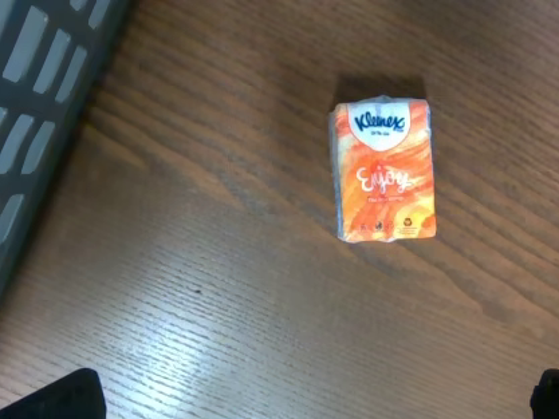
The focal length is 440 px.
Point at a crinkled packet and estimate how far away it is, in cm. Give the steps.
Location: (378, 126)
Edges: (378, 98), (386, 241)
Apparent size = sqrt((386 - 378)^2 + (241 - 98)^2) = 143 px
Real size: about 7.6 cm
Depth = focal length * real size / apparent size = 440 * 7.6 / 143 = 23.4 cm
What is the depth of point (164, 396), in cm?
26.4
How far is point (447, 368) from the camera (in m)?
0.277
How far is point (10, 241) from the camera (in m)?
0.210
